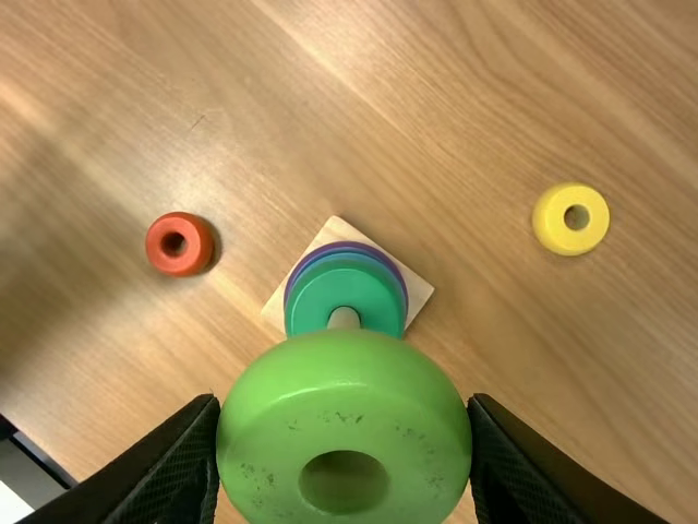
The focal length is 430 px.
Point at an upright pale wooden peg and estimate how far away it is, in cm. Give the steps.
Position in the image: (344, 319)
Opposite edges: (329, 318), (359, 318)
Apparent span = 359 - 329 = 30 px
Physical span ≈ 1.3 cm
Depth = focal length × physical span / apparent span = 430 × 1.3 / 30 = 18.6 cm
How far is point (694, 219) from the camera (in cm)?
29.2
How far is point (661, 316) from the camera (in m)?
0.30
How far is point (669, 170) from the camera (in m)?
0.29
